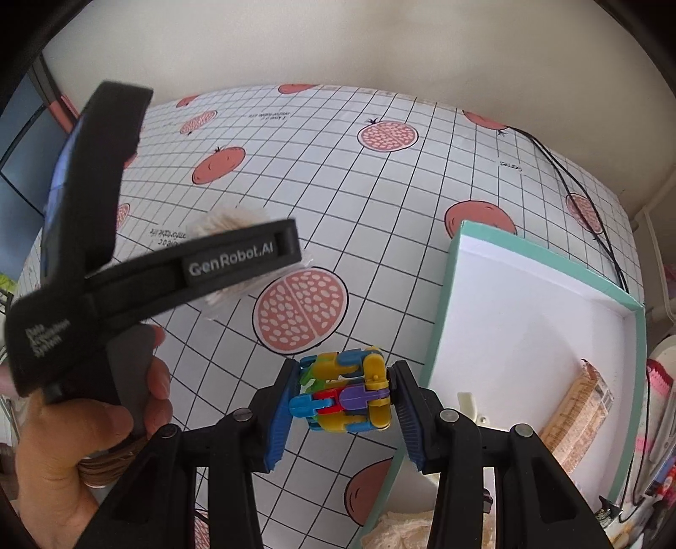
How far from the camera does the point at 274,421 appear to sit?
0.074m

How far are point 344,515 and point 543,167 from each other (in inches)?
15.70

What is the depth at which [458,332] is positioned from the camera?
0.161 meters

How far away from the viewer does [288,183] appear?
8.65 inches

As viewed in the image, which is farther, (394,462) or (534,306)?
(534,306)

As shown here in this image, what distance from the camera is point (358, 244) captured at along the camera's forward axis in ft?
0.628

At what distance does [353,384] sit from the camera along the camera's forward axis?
97mm

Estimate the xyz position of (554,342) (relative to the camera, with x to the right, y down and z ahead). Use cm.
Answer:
(16.4, 3.6, 15.1)

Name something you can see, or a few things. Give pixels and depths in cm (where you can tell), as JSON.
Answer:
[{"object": "colourful block cube", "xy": [344, 395], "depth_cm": 9.2}, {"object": "black cable", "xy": [578, 210]}, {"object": "teal-rimmed box", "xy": [439, 338], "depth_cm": 15.5}, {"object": "wrapped biscuit pack", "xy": [578, 418]}]

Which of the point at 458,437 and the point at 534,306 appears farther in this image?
the point at 534,306

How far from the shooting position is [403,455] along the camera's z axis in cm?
13.1

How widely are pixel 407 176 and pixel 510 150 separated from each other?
0.157 m

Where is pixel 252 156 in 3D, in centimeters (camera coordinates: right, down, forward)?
(-9.7, -15.0, 23.9)

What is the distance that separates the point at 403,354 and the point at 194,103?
539 mm

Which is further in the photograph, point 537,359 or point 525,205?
point 525,205

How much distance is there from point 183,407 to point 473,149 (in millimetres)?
373

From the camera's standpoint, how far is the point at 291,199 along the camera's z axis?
0.697 ft

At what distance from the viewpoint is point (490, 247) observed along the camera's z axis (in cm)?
17.9
